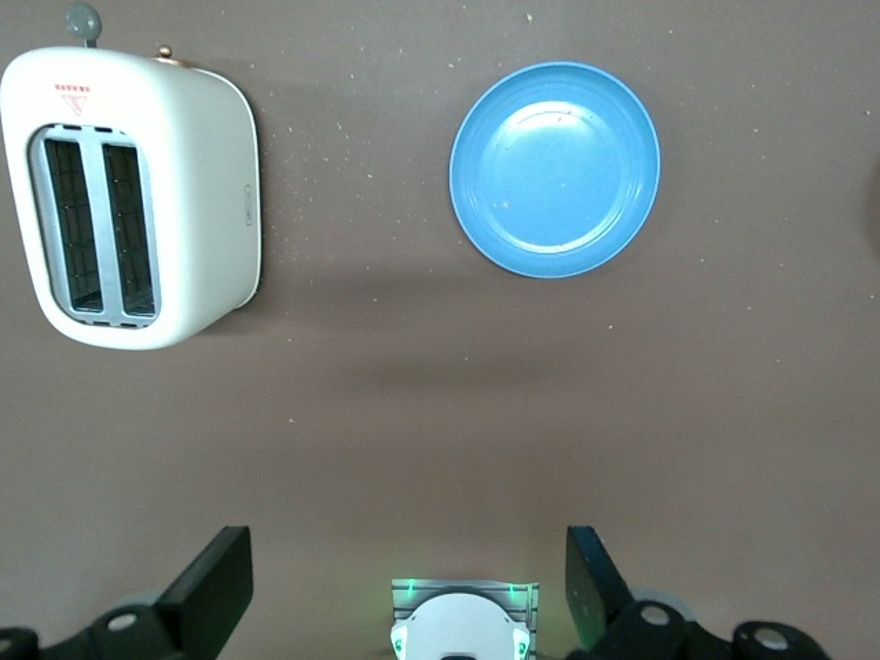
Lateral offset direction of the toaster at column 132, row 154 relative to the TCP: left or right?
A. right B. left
B
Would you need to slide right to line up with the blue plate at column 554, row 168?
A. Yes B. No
A
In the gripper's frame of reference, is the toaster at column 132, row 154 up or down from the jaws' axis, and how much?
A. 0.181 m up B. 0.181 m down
A
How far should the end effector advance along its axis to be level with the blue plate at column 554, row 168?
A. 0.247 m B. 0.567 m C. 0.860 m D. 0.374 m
D
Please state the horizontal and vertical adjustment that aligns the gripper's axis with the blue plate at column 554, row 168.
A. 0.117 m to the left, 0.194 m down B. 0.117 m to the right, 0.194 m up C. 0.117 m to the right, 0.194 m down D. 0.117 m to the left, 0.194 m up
B
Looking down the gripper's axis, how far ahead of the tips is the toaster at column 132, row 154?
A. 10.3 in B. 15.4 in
A
